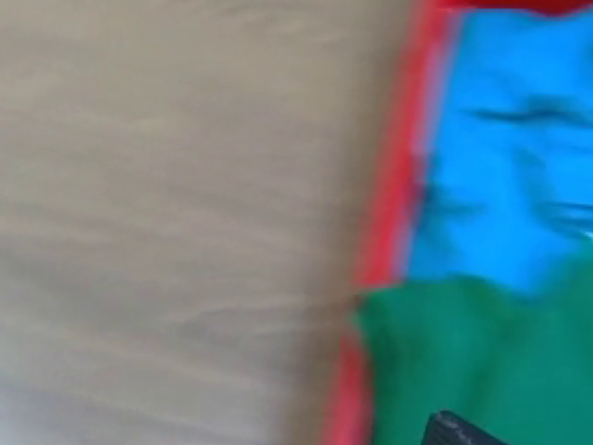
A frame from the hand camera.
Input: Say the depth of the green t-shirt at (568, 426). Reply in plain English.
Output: It's 13.3 inches away.
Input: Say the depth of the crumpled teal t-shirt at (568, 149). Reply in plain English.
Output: It's 17.3 inches away.
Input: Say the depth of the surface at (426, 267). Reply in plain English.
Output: It's 16.0 inches away.
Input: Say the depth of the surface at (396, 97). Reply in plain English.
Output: It's 18.7 inches away.
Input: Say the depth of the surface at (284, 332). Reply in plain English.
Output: It's 16.3 inches away.
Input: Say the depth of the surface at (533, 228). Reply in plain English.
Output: It's 16.5 inches away.
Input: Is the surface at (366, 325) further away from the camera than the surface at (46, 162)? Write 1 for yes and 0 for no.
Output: 0
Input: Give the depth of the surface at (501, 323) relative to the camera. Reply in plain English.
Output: Approximately 14.3 inches.
